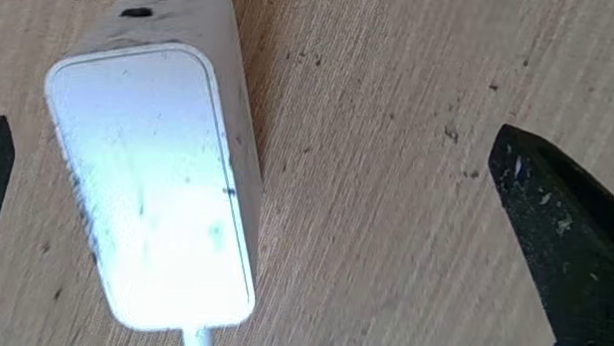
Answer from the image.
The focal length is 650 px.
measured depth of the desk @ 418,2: 15.6 cm
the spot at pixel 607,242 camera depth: 9.1 cm
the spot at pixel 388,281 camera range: 16.9 cm
